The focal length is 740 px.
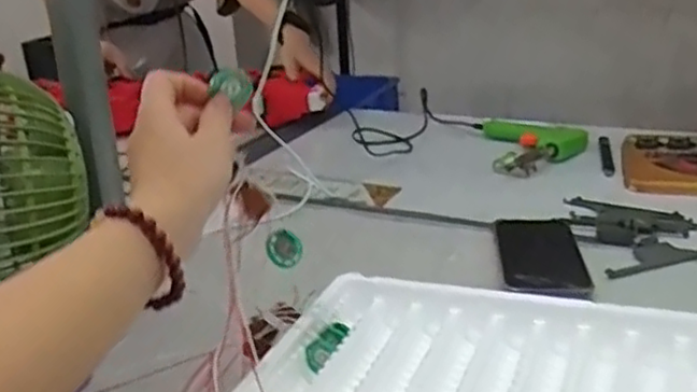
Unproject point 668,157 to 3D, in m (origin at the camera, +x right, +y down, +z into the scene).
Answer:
(0.408, -0.049, 0.946)

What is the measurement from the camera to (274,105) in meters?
1.206

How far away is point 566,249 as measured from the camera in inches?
28.28

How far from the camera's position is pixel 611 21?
2.369 meters

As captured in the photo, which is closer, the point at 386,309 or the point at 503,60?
the point at 386,309

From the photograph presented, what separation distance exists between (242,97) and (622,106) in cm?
214.0

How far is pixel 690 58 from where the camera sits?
227.2 cm

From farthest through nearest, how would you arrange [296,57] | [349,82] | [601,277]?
[349,82], [296,57], [601,277]

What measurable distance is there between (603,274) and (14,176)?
0.510 metres

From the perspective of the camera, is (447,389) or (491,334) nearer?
(447,389)

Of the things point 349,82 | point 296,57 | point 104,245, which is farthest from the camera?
point 349,82

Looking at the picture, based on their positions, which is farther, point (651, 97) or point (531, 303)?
point (651, 97)

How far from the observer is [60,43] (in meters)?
0.665

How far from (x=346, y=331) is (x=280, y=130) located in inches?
26.03

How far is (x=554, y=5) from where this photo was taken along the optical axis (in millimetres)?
2434

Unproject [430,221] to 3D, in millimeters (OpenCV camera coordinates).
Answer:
(93, 29, 841)

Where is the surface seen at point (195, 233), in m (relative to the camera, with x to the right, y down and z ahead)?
(-0.089, 0.022, 0.432)

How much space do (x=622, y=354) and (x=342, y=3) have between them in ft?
6.911

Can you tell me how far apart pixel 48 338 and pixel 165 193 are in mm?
112

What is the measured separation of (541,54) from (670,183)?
1.671 metres

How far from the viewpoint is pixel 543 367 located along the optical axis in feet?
1.700

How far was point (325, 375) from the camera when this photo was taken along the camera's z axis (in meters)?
0.526

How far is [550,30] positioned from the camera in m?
2.460
